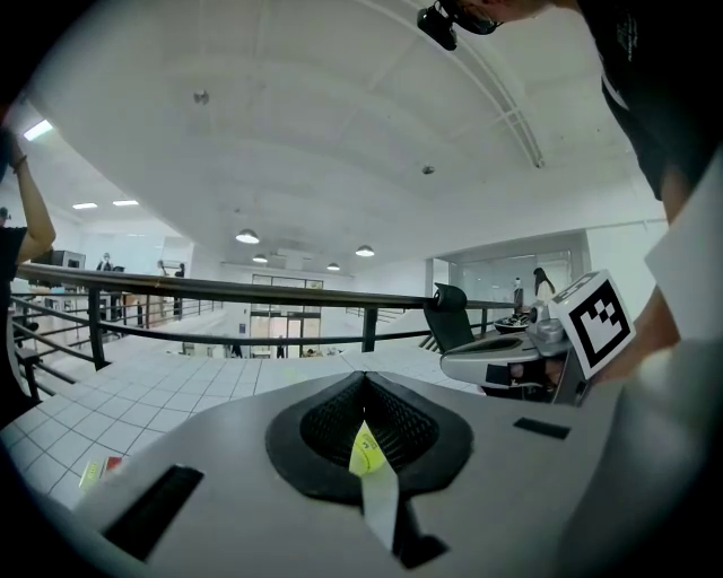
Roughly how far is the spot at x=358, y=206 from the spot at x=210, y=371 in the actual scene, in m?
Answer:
4.76 metres
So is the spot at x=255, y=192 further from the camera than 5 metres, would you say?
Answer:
no
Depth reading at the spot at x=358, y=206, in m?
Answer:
4.40 metres
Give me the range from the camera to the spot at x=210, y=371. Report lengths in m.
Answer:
0.36 metres
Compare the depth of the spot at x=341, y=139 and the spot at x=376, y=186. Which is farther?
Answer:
the spot at x=376, y=186
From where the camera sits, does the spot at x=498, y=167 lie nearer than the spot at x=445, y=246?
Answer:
yes
